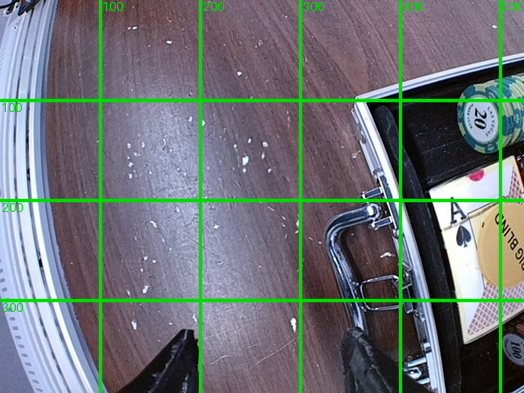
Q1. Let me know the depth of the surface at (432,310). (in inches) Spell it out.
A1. Four inches.

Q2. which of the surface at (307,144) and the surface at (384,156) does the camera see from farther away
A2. The surface at (307,144).

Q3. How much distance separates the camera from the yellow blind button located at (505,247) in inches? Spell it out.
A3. Four inches.

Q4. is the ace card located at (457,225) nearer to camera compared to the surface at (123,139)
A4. Yes.

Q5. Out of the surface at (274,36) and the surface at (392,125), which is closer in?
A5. The surface at (392,125).

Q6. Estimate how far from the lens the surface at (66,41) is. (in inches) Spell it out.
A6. Nine inches.

